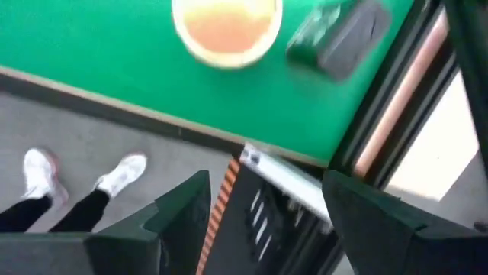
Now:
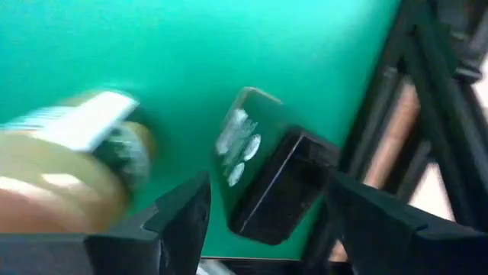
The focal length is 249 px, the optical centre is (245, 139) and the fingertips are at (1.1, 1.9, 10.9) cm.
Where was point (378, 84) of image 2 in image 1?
[414, 20]
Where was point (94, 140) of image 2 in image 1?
out of view
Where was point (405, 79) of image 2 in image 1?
[437, 12]
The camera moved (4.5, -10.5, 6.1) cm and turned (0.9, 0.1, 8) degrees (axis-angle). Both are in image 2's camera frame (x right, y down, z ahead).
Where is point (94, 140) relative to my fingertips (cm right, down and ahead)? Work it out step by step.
Match in image 1: out of view, so can't triangulate
Depth by eye ≈ 9.3 cm
Right of the camera = (x − centre x) × depth / focal length = (94 − 245) × 9.3 / 249 = -5.6 cm
Down from the camera = (y − centre y) × depth / focal length = (140 − 139) × 9.3 / 249 = 0.0 cm
From the fingertips = (right, down, depth) − fingertips = (-5.6, 0.0, 9.3) − (1.1, 1.9, 10.9) = (-6.7, -1.9, -1.6) cm
Would the fingertips close on that exact spot? no
